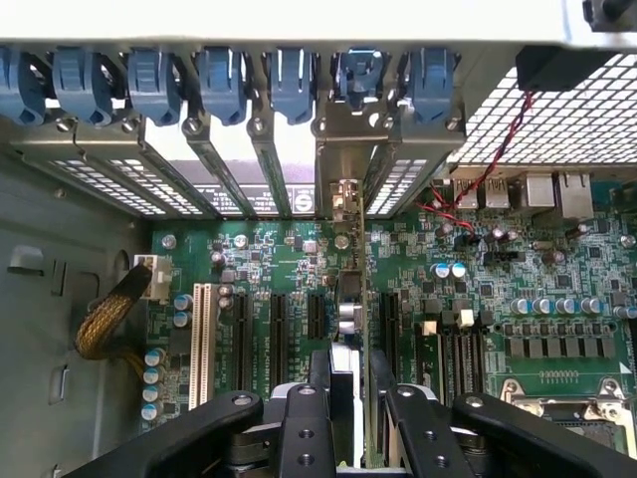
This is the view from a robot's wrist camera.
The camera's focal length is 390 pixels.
deeper of the blue clips seen at (x=224, y=81) and pixel (x=302, y=41): the blue clips seen at (x=224, y=81)
deeper of pixel (x=50, y=175) and pixel (x=391, y=436): pixel (x=50, y=175)
deeper of pixel (x=296, y=182) and pixel (x=431, y=349): pixel (x=431, y=349)
deeper of pixel (x=427, y=37) and pixel (x=571, y=399): pixel (x=571, y=399)
distance the blue clips seen at (x=224, y=81) to pixel (x=391, y=436): 4 inches
